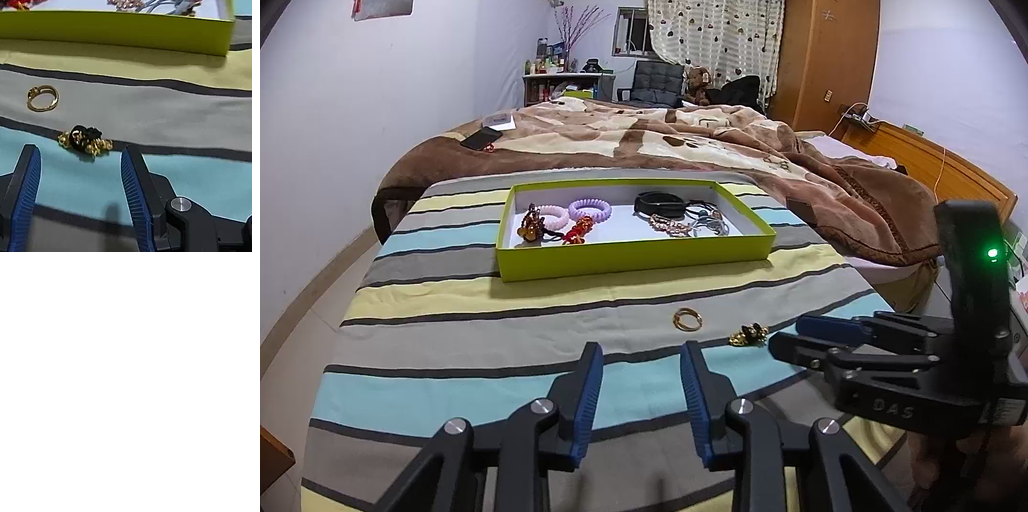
* **the striped cloth at column 213, row 169 camera distance (mm):** 150
* **est. distance point column 240, row 85 to the striped cloth at column 213, row 169 (mm):** 70
* **distance from camera to point column 240, row 85 (mm):** 184
* **range point column 161, row 201 to point column 156, row 142 (mm):** 77
